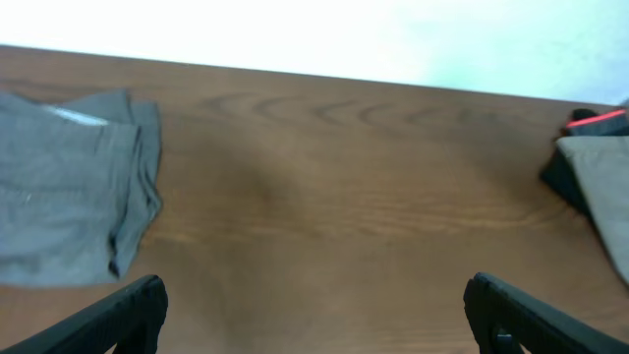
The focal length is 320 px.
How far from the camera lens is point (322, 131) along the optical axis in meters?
0.60

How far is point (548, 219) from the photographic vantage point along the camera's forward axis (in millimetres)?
627

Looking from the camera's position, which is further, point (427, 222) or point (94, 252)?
point (427, 222)

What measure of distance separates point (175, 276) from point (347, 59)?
0.50 m

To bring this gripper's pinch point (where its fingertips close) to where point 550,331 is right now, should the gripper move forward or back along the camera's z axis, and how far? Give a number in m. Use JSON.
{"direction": "back", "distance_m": 0.033}

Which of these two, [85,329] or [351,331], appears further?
[351,331]

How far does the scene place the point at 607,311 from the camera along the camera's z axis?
0.55m

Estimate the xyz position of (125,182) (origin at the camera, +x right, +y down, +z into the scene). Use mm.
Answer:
(-267, 6, 444)

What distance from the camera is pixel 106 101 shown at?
19.42 inches

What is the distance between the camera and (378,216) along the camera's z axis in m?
0.54

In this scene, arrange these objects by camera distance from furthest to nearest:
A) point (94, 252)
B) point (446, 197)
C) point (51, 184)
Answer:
point (446, 197)
point (51, 184)
point (94, 252)

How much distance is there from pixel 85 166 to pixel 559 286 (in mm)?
785

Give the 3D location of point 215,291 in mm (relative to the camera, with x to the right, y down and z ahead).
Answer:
(-134, 151, 424)

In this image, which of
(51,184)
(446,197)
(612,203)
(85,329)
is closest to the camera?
(85,329)

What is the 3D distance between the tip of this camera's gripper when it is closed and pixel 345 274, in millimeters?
400

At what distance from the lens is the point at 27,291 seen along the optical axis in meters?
0.38

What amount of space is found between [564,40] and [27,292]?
1006 mm

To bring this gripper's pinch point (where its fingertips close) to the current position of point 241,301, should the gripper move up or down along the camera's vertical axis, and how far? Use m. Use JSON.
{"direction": "down", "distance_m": 0.131}

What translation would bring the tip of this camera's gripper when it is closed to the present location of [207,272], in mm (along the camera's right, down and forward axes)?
(-146, 96, 338)

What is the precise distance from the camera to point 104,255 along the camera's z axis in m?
0.38

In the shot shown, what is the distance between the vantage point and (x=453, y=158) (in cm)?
64.8

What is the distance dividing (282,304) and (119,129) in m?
0.35

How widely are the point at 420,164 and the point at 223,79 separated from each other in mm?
413

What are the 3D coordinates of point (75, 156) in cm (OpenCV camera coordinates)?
(-33.7, -2.9, 44.2)

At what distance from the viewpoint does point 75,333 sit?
0.06 meters

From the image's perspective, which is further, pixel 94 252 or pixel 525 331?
pixel 94 252

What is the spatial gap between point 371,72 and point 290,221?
383 mm
